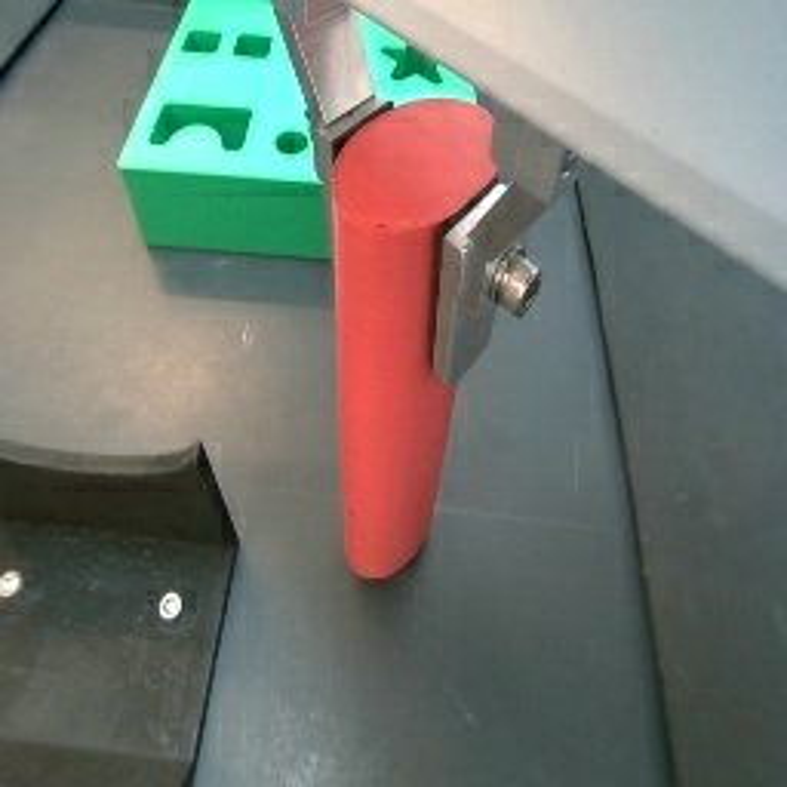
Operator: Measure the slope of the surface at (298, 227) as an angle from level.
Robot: 89°
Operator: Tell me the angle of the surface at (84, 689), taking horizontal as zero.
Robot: 0°
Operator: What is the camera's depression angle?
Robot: 55°
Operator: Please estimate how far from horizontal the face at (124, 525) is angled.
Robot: 89°
